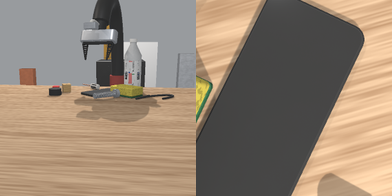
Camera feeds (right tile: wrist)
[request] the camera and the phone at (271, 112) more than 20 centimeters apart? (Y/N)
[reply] Y
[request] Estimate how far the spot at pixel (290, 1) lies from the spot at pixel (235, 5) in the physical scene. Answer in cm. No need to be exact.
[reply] ~4 centimeters
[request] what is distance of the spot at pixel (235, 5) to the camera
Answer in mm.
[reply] ~250 millimeters
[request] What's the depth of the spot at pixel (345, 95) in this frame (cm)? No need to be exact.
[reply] ~24 centimeters
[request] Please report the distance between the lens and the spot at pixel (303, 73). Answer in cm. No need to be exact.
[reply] ~23 centimeters
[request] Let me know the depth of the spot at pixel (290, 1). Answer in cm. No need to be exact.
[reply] ~24 centimeters
